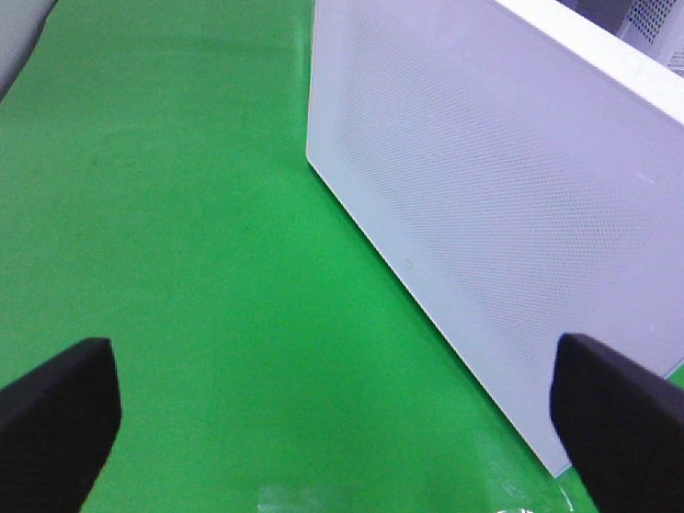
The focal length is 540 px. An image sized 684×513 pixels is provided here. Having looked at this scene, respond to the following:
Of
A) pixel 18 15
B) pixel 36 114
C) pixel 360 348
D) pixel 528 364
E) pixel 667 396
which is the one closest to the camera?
pixel 667 396

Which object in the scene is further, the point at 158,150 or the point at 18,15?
the point at 18,15

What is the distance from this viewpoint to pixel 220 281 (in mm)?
433

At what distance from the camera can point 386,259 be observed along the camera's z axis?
434mm

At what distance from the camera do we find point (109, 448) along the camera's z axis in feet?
0.39

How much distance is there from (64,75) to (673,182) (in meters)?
0.62

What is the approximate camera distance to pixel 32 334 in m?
0.39

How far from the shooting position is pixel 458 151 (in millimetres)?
307

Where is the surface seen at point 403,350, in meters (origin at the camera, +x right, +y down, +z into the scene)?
(0.045, 0.069, 0.400)

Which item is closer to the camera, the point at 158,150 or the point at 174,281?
the point at 174,281

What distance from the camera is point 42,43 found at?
651 millimetres

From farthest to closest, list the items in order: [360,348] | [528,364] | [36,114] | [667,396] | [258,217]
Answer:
1. [36,114]
2. [258,217]
3. [360,348]
4. [528,364]
5. [667,396]

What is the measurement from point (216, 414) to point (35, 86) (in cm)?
45.1

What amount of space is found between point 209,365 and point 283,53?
0.43 metres

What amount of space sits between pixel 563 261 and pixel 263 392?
8.44 inches

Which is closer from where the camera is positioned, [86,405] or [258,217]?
[86,405]

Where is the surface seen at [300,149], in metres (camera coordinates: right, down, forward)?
(-0.042, -0.108, 0.543)

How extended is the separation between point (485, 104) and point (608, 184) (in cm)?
7.7

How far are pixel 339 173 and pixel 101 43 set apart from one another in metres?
0.40

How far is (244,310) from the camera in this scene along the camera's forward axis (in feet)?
1.37

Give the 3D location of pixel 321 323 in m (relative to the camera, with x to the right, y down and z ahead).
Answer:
(-0.015, 0.051, 0.411)

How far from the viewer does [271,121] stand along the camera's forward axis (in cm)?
57.1

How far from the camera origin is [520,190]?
0.28m
